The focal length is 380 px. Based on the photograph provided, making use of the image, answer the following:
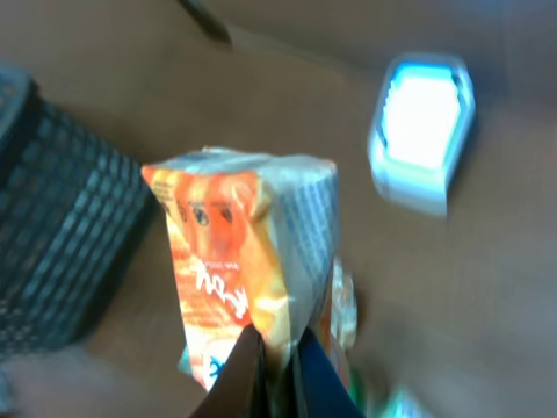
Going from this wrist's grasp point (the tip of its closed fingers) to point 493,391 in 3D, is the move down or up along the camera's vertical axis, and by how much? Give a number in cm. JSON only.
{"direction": "down", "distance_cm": 13.4}

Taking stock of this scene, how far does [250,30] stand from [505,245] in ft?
1.846

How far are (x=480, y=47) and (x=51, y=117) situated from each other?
51.9 cm

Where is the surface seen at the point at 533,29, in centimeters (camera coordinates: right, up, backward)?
(21.6, 15.2, -30.9)

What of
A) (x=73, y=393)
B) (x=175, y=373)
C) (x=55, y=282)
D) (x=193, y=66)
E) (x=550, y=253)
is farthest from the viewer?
(x=193, y=66)

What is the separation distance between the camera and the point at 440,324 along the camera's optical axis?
0.383 metres

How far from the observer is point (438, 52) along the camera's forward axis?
409 mm

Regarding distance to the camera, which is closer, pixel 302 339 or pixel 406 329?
pixel 302 339

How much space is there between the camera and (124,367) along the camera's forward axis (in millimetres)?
578

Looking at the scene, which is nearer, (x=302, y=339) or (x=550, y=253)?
(x=302, y=339)

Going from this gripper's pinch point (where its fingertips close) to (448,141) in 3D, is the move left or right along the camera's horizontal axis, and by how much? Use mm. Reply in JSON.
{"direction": "right", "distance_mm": 172}

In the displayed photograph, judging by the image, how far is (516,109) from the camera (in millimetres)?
408

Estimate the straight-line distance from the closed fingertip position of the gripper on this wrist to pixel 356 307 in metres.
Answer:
0.359

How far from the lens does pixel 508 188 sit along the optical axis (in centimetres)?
40.3

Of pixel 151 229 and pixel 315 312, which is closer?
pixel 315 312

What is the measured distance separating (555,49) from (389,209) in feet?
0.747

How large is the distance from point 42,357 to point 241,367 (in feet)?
2.580

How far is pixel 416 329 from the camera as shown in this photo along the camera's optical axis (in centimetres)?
39.4

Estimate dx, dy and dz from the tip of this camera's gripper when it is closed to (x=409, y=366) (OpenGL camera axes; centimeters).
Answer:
(13.2, -12.7, -28.8)

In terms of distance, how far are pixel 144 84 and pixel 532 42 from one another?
825mm

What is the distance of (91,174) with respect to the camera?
556 millimetres

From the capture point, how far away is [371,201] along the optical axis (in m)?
0.481

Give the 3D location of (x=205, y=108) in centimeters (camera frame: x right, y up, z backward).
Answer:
(-14.3, 19.9, -74.8)

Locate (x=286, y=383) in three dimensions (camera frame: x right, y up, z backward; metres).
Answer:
(0.002, -0.037, -0.080)

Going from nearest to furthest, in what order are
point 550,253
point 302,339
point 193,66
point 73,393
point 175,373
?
point 302,339, point 550,253, point 175,373, point 73,393, point 193,66

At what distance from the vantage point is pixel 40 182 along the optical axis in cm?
50.4

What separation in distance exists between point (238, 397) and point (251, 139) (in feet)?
1.978
